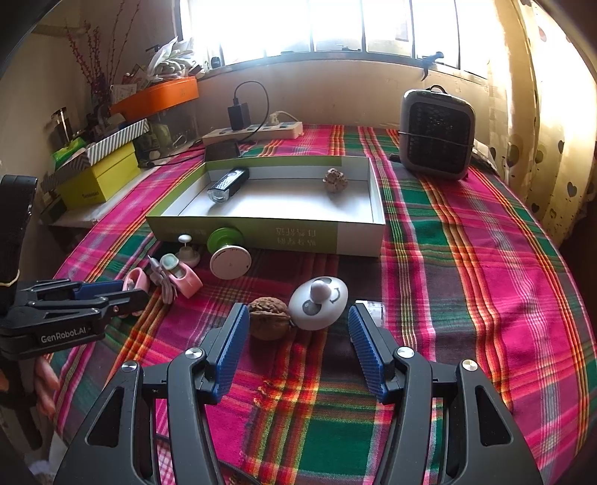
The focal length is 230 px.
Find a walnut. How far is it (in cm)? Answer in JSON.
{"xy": [269, 317], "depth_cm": 13.4}
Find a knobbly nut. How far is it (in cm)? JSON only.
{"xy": [334, 180], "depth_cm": 25.2}
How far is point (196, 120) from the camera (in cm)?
61.1
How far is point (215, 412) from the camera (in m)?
0.107
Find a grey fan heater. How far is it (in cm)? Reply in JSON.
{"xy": [436, 135], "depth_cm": 25.1}
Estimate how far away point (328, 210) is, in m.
0.245
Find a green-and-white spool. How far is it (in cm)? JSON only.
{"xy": [227, 257], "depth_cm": 17.2}
